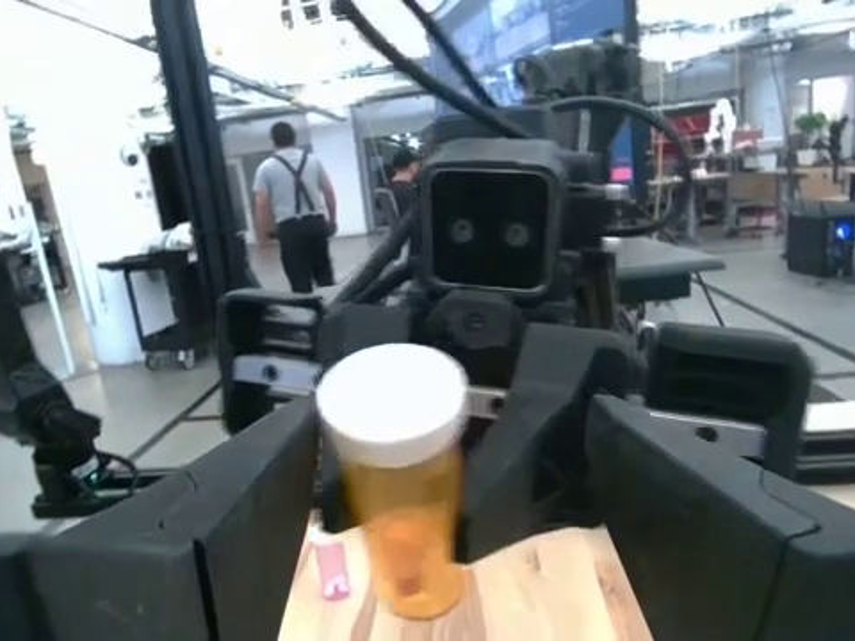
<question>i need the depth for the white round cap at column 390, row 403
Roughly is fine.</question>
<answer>10 cm</answer>
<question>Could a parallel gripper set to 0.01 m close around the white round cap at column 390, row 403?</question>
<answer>no</answer>
